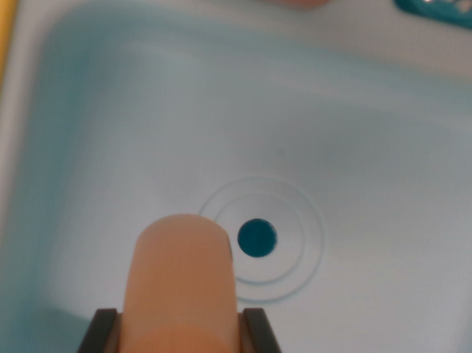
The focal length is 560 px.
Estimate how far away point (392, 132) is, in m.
0.25
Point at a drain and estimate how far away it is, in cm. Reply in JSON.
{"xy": [257, 237], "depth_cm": 25.9}
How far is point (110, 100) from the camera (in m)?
0.25
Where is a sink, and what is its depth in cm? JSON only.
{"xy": [68, 94], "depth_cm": 23.0}
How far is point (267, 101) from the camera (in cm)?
25.1
